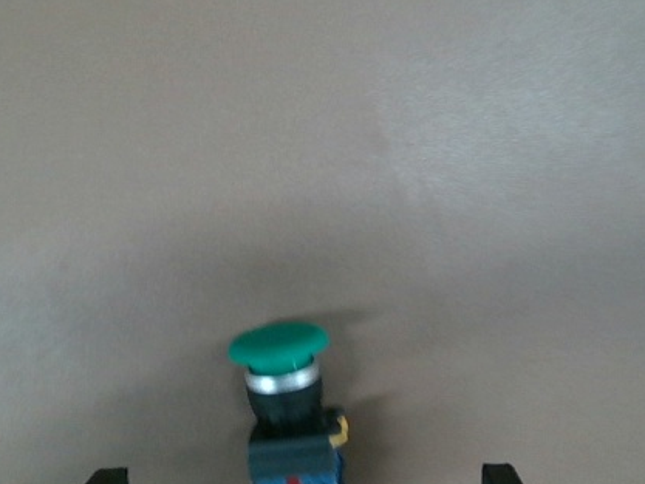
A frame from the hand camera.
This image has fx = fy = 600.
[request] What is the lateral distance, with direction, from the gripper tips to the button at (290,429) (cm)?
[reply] 1.0 to the left
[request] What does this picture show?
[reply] A green mushroom-shaped push button with a silver collar and a dark body lies on a plain greyish-brown surface, with two dark gripper tips at the bottom edge.
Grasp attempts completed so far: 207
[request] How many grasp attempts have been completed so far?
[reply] 207 grasp attempts
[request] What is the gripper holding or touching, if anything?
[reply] The gripper doesn't appear to be holding anything.
